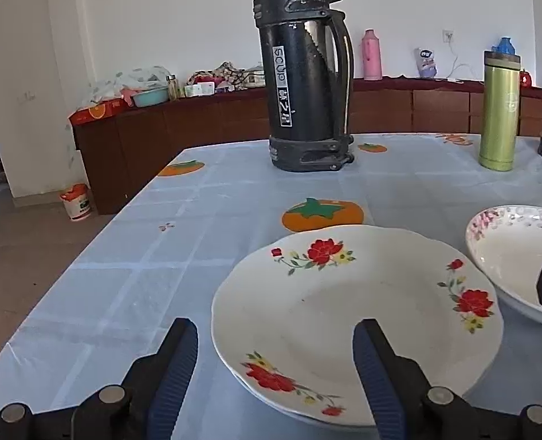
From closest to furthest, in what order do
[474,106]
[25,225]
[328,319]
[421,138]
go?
1. [328,319]
2. [421,138]
3. [474,106]
4. [25,225]

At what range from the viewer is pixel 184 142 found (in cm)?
229.8

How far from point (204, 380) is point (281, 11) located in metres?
0.448

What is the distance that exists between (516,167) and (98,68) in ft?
9.887

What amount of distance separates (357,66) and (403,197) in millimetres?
2192

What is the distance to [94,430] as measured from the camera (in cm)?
5.9

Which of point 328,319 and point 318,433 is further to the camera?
point 328,319

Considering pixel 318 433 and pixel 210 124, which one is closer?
pixel 318 433

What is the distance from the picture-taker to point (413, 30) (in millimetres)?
2102

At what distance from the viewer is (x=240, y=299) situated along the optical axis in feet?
0.735

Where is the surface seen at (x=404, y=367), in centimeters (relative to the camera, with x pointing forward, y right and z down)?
(8.6, 3.7, 4.0)

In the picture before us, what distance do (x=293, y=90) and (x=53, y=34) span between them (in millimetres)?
3075

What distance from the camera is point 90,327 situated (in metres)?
0.256

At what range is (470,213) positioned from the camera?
35.2 centimetres

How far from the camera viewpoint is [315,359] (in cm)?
20.2

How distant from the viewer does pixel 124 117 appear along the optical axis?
224.8 cm

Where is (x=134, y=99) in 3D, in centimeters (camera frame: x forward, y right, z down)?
(229.8, -97.4, -87.5)

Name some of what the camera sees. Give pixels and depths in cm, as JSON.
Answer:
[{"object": "green bottle", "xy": [499, 110], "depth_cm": 43.1}, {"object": "tall black flask", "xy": [304, 64], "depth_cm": 45.4}]
